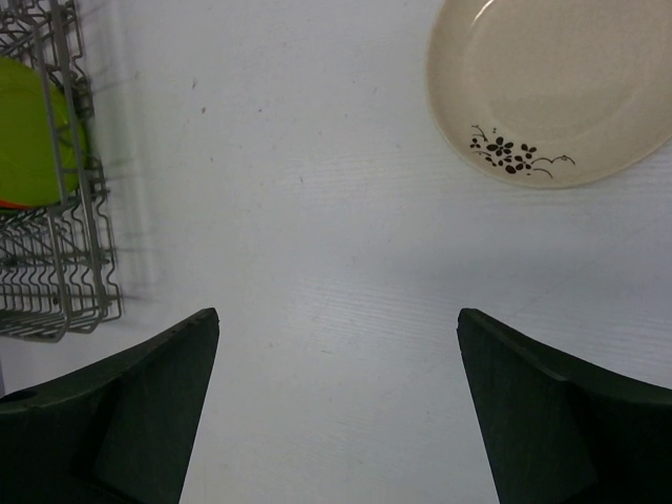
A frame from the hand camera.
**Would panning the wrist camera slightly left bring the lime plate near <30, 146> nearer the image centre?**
Yes

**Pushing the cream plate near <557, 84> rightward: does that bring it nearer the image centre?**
No

